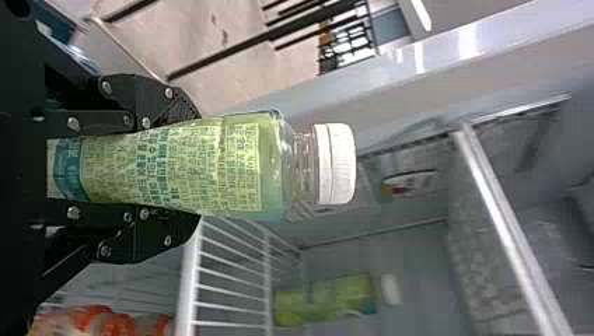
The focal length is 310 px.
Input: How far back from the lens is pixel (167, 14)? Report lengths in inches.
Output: 53.0
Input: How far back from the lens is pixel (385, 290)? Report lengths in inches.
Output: 15.5
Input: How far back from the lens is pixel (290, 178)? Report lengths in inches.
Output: 5.4
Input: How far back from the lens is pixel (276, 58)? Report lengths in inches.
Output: 110.7
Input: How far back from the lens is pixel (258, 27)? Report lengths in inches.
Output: 101.8
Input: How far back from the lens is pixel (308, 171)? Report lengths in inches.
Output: 5.5
